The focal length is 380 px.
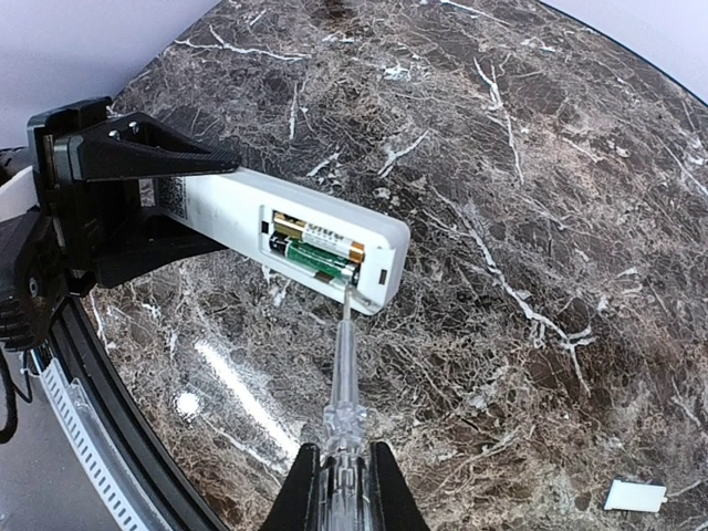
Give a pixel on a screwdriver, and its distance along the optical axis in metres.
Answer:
(345, 376), 0.108 metres

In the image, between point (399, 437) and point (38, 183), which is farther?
point (399, 437)

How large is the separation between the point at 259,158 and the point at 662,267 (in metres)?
0.423

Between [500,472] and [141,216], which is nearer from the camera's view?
[141,216]

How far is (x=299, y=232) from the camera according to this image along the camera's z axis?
153mm

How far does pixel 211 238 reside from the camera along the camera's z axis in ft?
0.603

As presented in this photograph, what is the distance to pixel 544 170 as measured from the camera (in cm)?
31.8

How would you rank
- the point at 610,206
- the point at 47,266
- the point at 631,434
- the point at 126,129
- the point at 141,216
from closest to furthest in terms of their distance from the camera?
the point at 47,266 → the point at 126,129 → the point at 141,216 → the point at 631,434 → the point at 610,206

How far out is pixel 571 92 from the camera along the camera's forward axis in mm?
335

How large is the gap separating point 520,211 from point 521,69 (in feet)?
0.604

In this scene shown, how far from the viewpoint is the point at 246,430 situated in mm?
310

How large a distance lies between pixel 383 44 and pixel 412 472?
1.500ft

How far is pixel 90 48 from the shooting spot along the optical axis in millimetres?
459

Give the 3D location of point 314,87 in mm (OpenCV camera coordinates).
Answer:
(-34, -208, 408)

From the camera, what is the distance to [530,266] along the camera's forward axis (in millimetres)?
298

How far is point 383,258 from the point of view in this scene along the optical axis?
137 millimetres

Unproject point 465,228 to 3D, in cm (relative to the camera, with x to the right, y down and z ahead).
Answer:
(10.6, -3.4, 32.0)

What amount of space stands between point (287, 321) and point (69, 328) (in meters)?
0.308
